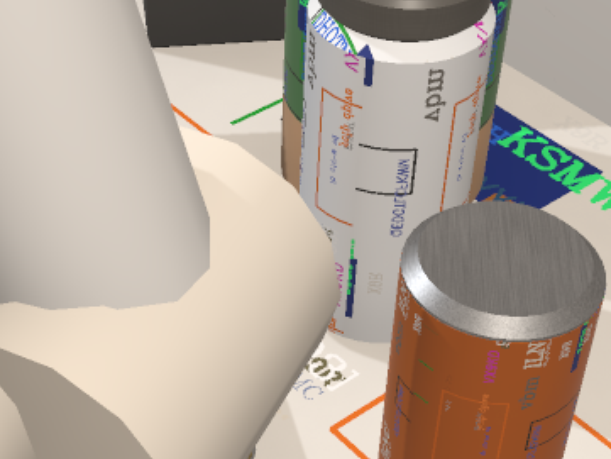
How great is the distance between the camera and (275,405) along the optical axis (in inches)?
13.39

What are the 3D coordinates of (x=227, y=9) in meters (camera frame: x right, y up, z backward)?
(-0.037, 0.105, -0.660)

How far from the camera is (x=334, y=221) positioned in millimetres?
483

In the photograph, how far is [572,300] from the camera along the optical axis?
34.7 centimetres

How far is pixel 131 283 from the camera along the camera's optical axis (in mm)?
300

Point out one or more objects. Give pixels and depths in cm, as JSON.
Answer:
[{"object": "jar", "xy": [391, 97], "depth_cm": 44.2}, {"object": "can", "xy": [479, 405], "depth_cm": 35.8}]

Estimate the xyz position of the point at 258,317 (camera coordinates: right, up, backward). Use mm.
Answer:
(-11, -21, -324)

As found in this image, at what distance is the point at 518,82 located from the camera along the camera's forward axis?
25.86 inches

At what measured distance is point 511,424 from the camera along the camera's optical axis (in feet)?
1.188

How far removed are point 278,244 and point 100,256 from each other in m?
0.057

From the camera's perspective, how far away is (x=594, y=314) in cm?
35.2

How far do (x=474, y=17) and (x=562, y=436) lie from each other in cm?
13.6

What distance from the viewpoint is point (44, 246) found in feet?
0.947
